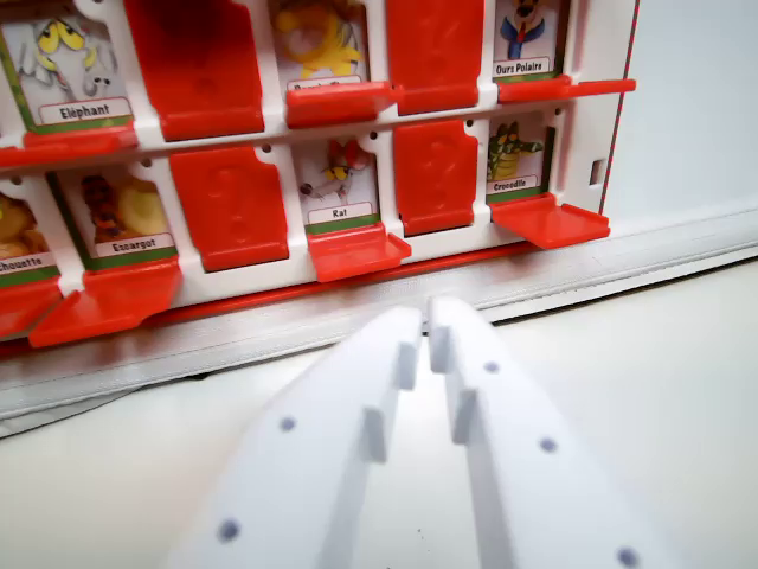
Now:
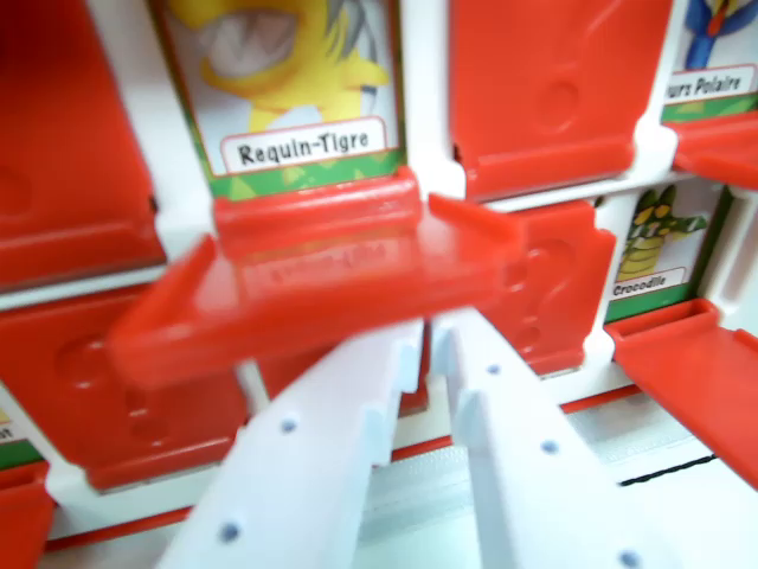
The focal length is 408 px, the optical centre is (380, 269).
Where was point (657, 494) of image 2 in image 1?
[528, 331]
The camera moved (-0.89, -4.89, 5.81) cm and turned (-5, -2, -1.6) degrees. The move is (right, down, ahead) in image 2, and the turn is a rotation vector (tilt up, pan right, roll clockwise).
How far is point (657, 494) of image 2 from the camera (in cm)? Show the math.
Match in image 1: (528, 331)
Lens distortion: small
With the camera's turn undone = (528, 331) rotated by (5, 2, 1.6) degrees = (541, 300)
Parallax in y = 300 - 494 = -194 px
Pixels from centre = 300 - 269 = 31 px
Depth = (focal length × move down - pixels from centre × move ahead) / parallax = (408 × (-4.89) - 31 × 5.81) / (-194) = (-1995.12 - 180.11) / (-194) = -2175.23 / (-194) = 11.2 cm
